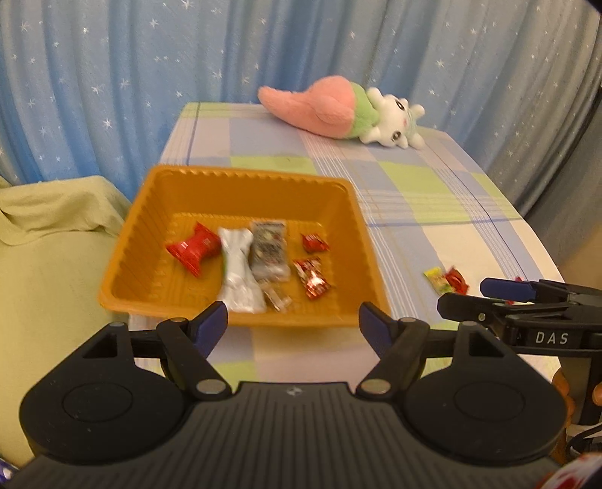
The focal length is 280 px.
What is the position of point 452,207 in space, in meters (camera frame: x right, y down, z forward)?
(0.323, -0.063, 0.504)

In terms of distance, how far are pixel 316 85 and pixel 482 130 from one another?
0.807 meters

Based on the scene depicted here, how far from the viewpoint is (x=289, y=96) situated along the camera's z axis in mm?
545

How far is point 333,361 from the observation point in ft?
0.908

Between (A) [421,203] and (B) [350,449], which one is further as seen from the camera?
(A) [421,203]

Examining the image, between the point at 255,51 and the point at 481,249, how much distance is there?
69.3 centimetres

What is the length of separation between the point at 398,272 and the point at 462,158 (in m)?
0.531

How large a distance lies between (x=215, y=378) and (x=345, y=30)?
2.452 feet

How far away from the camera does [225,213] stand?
0.383 m

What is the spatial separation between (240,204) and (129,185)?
66.0cm

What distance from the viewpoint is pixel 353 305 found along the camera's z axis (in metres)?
0.295

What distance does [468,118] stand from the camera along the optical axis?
877 mm

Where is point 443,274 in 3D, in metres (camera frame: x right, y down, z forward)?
(0.221, 0.052, 0.370)

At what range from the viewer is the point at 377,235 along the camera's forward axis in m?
0.413

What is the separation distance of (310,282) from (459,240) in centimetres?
30.5

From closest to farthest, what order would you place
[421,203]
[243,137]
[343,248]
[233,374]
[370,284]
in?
[233,374]
[370,284]
[343,248]
[421,203]
[243,137]

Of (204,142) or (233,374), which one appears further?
(204,142)

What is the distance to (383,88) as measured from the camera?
752mm

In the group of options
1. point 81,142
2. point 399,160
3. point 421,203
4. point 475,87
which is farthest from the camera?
point 475,87

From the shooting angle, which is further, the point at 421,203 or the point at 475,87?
the point at 475,87

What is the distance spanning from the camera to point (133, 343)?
82mm

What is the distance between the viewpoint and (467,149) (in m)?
0.980

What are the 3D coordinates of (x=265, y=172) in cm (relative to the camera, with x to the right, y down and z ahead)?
(-3.8, -8.7, 36.3)
